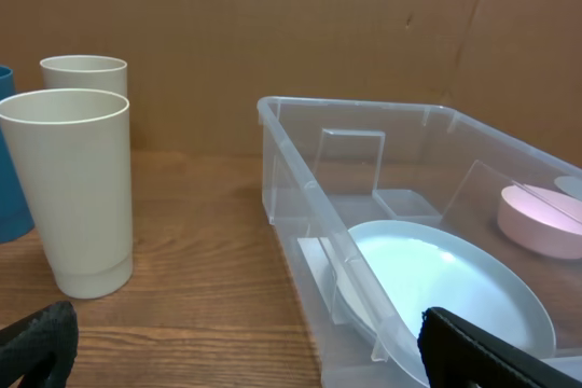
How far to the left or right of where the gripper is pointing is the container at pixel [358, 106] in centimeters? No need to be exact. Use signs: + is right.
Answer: 14
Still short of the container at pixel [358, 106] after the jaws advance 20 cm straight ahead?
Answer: Yep
